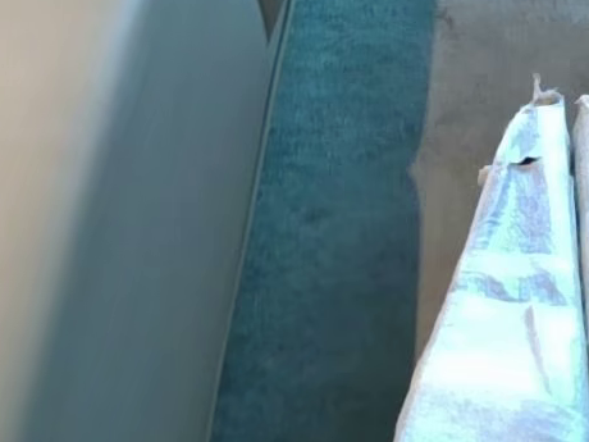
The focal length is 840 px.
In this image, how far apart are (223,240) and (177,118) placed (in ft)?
0.38

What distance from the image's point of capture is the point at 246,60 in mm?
649

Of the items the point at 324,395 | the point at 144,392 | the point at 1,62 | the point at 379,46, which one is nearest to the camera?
the point at 1,62

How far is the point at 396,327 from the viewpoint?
0.80 meters

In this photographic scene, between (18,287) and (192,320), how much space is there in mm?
170

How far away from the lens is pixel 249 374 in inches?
31.78

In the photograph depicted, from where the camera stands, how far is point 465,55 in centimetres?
91.8

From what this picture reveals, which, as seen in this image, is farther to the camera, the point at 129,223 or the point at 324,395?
the point at 324,395

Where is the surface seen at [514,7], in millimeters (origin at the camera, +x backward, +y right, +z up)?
(-934, 255, 250)

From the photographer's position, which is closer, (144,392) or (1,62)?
(1,62)

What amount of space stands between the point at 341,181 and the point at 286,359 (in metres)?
0.19

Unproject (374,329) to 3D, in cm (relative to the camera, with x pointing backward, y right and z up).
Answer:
(-79.9, 7.8, -10.4)

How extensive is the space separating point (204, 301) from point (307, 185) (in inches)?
13.32

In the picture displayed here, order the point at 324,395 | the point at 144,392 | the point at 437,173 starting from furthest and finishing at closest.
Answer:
the point at 437,173
the point at 324,395
the point at 144,392

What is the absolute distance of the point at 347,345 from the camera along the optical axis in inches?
31.46

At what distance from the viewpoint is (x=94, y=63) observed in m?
0.44

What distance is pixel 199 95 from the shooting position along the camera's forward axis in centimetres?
55.0

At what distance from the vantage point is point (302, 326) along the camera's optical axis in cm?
81.7

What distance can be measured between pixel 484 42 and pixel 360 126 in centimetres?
17.5

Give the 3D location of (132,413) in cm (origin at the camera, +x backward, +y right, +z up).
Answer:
(-46.8, -8.0, -9.9)

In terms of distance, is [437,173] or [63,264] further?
[437,173]

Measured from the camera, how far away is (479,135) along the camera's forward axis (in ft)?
2.84

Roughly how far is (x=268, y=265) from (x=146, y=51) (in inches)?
16.00
